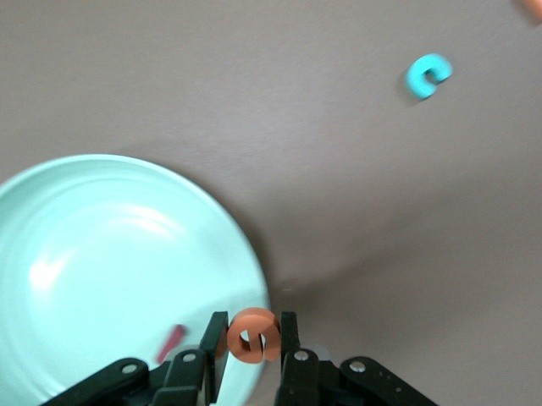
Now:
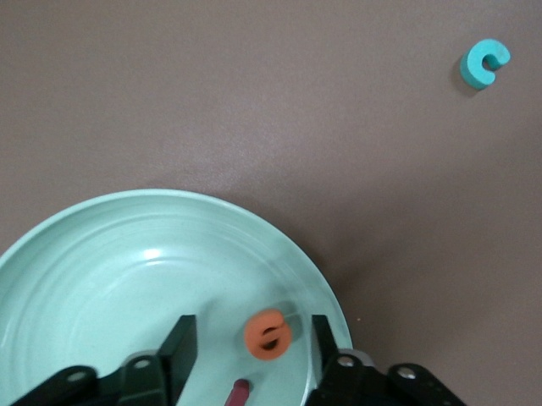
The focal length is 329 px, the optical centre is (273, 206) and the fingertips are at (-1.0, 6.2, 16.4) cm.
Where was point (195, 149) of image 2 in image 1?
[162, 125]
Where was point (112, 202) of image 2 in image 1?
[90, 162]
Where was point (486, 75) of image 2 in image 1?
[427, 87]
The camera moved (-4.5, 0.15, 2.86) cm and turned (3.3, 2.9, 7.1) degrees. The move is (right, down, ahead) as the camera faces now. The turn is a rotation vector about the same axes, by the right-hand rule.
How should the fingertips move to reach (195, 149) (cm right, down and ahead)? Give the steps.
Match in image 1: (162, 125)
Lens distortion: small
Corrected for the turn = (162, 125) rotated by (-3.3, -2.9, -7.1) degrees = (136, 159)
Disparity in x = 136 - 195 = -59 px
Pixels from centre = 136 - 273 = -137 px
Depth = (focal length * move right - pixels from centre * move ahead) / disparity = (329 * (-4.5) - (-137) * 2.86) / (-59) = (-1480.5 - (-391.82)) / (-59) = -1088.68 / (-59) = 18.5 cm
Right of the camera = (x - centre x) * depth / focal length = (195 - 273) * 18.5 / 329 = -4.4 cm
Down from the camera = (y - centre y) * depth / focal length = (149 - 206) * 18.5 / 329 = -3.2 cm
From the fingertips = (right, down, depth) - fingertips = (-4.4, -3.2, 18.5) - (-1.0, 6.2, 16.4) = (-3.4, -9.4, 2.1) cm
Is that point where the fingertips would close? no
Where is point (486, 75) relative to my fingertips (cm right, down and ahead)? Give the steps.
Match in image 1: (427, 87)
Lens distortion: small
Corrected for the turn = (427, 87) rotated by (-3.3, -2.9, -7.1) degrees = (390, 94)
Disparity in x = 390 - 486 = -96 px
Pixels from centre = 390 - 273 = 117 px
Depth = (focal length * move right - pixels from centre * move ahead) / disparity = (329 * (-4.5) - 117 * 2.86) / (-96) = (-1480.5 - 334.62) / (-96) = -1815.12 / (-96) = 18.9 cm
Right of the camera ~ 12.3 cm
Down from the camera ~ -7.7 cm
From the fingertips = (right, down, depth) - fingertips = (12.3, -7.7, 18.9) - (-1.0, 6.2, 16.4) = (13.3, -13.9, 2.5) cm
Is that point where the fingertips would close? no
